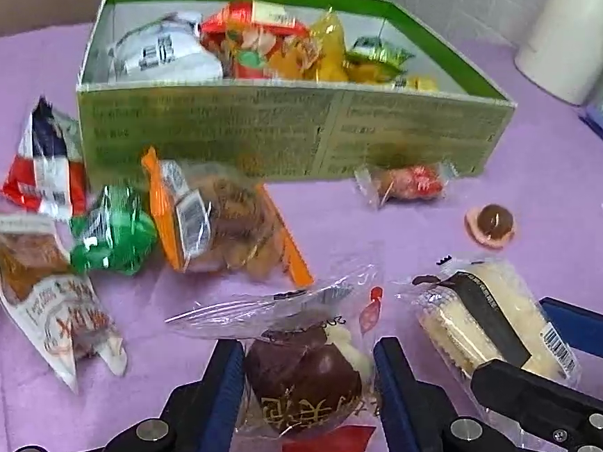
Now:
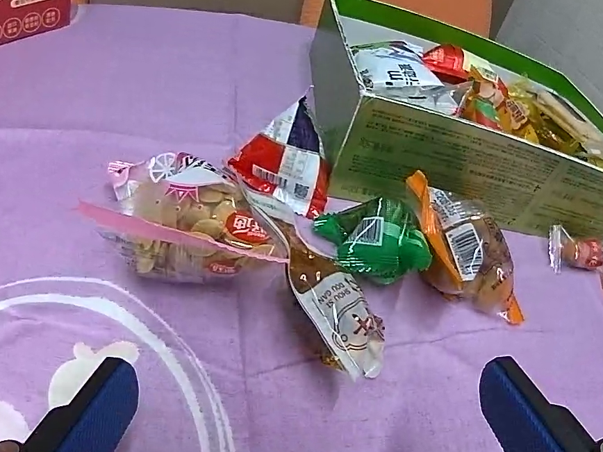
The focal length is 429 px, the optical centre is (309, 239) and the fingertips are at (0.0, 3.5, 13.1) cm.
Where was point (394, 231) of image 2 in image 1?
[124, 220]
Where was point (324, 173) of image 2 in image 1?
[76, 175]
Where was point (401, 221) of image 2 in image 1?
[130, 208]
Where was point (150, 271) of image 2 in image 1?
out of view
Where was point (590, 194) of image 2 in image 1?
[396, 120]
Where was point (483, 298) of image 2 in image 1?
[251, 267]
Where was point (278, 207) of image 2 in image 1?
[31, 221]
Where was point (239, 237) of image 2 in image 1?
out of view
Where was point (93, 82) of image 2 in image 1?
out of view
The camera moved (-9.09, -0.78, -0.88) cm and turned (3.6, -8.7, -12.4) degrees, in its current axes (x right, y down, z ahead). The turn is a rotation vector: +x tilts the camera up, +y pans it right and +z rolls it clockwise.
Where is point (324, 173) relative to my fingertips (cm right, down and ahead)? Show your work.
Same point in image 1: (76, 175)
Lens distortion: too large to triangulate
Depth by eye ~ 23.0 cm
Right of the camera = (x - centre x) * depth / focal length = (324 - 309) * 23.0 / 429 = 0.8 cm
Down from the camera = (y - centre y) * depth / focal length = (173 - 239) * 23.0 / 429 = -3.5 cm
Offset = (right, down, depth) - fingertips = (0.8, -3.5, 23.0) - (0.0, 3.5, 13.1) = (0.8, -7.0, 9.9) cm
Between the fingers? no
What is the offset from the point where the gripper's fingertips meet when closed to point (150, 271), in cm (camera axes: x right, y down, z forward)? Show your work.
Same point in image 1: out of view, so can't triangulate
Depth by eye ~ 16.1 cm
Right of the camera ~ -6.3 cm
Down from the camera ~ 1.2 cm
Offset = (right, down, depth) - fingertips = (-6.3, 1.2, 16.1) - (0.0, 3.5, 13.1) = (-6.3, -2.3, 3.0) cm
Between the fingers? no
